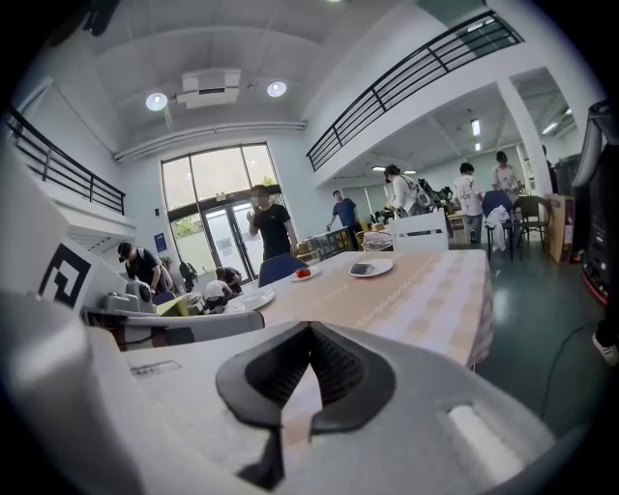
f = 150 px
how far apart the surface at (x=244, y=273) and the surface at (x=329, y=183) around 13.5 ft
Estimate depth: the surface at (x=257, y=314). around 0.3 ft
How far is the surface at (x=244, y=273) from where the picture was taken? around 13.2 ft
